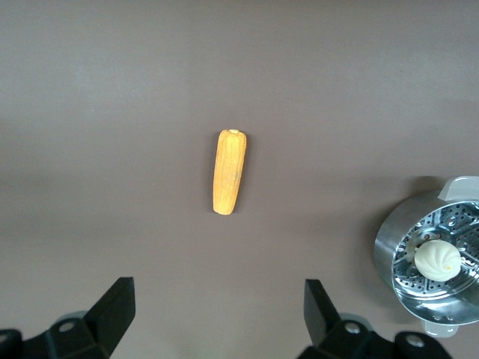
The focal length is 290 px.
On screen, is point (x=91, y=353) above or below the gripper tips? In the image, point (x=91, y=353) is below the gripper tips.
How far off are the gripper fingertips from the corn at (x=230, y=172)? The fingertips are 0.349m from the corn at (x=230, y=172).
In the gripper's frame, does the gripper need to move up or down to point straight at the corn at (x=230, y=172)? You'd move up.
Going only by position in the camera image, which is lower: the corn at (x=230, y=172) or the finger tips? In the camera image, the finger tips appear lower than the corn at (x=230, y=172).
